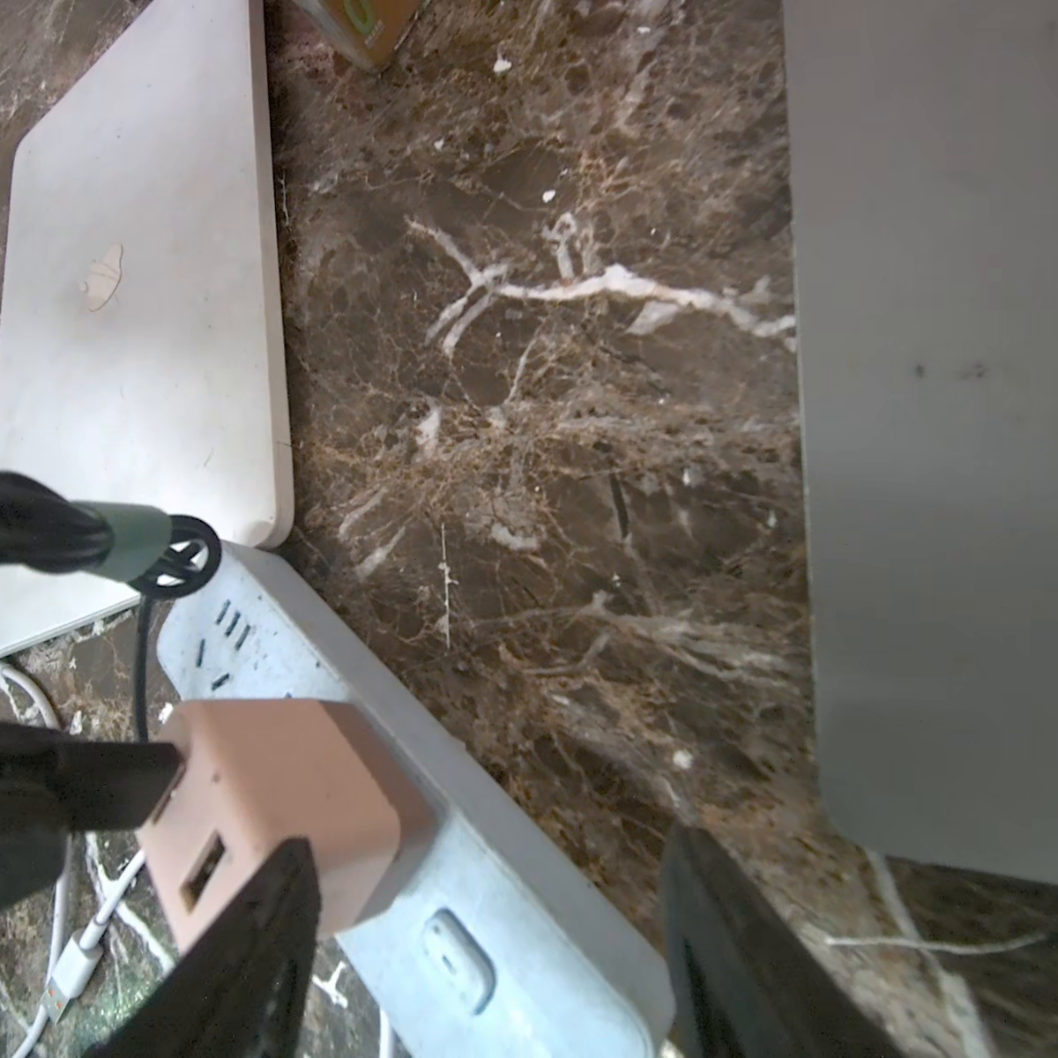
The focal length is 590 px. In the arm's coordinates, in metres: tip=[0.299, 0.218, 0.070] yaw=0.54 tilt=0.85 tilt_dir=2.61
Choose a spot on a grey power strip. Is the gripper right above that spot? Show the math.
Grey power strip: at (503, 964)
Going straight down, the gripper lands at: (608, 804)
Error right in the image: about -0.012 m
Error up in the image: about -0.023 m
Image right, in the arm's axes = (cos(yaw), sin(yaw)) = (cos(0.54), sin(0.54)) = (0.858, 0.514)
Image up, in the arm's axes = (-sin(yaw), cos(yaw)) = (-0.514, 0.858)
Move = error right * image right + error up * image up = -0.012 * (0.858, 0.514) + (-0.023) * (-0.514, 0.858) = (0.002, -0.026) m
Target = tip + move = (0.299, 0.218) + (0.002, -0.026) = (0.301, 0.192) m
Distance to move = sqrt(0.002^2 + (-0.026)^2) = 0.026 m
Lined up (within 0.02 m)? 0.026 >= 0.02, so no
